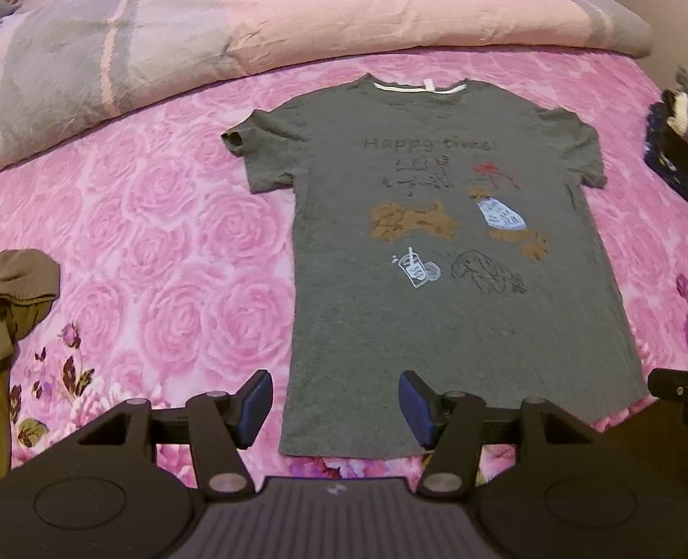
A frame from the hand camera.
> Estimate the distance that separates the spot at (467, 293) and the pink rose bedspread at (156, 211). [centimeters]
46.2 centimeters
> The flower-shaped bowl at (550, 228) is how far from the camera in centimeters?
can't see any flower-shaped bowl
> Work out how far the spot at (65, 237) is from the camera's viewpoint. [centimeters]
50.1 centimeters
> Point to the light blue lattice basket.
no light blue lattice basket in this image
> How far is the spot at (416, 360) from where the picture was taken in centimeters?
41.4 centimeters
